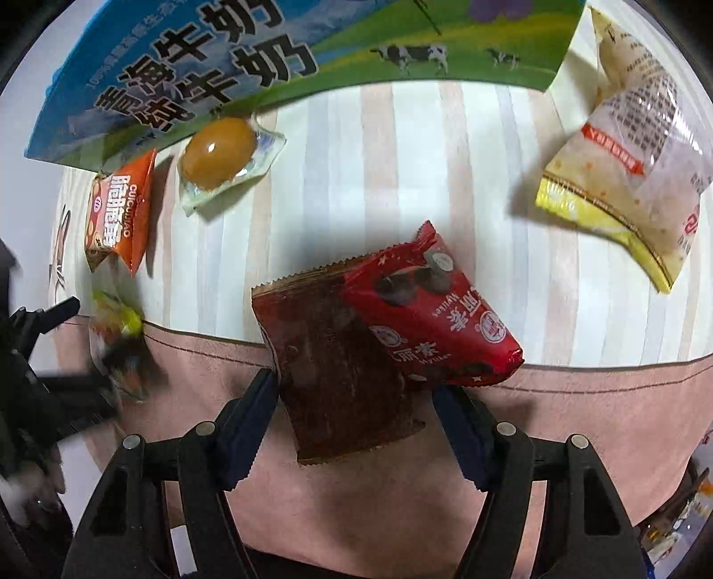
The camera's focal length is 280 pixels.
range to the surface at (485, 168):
88 mm
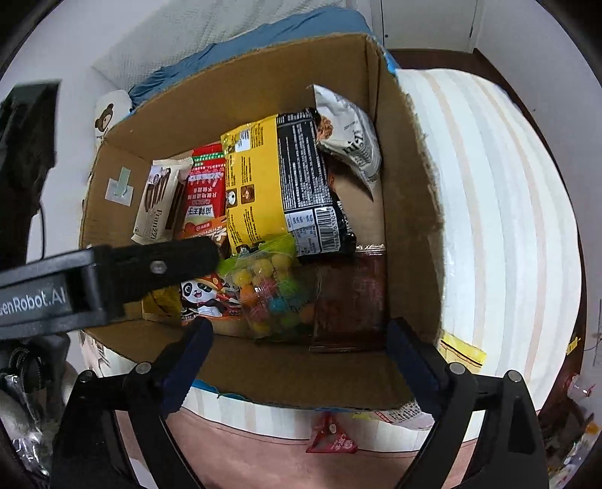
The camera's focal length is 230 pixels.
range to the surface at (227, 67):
142 mm
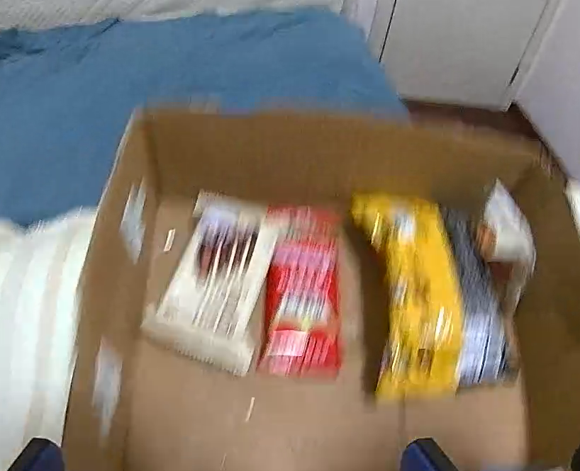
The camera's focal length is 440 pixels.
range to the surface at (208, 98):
1016 mm
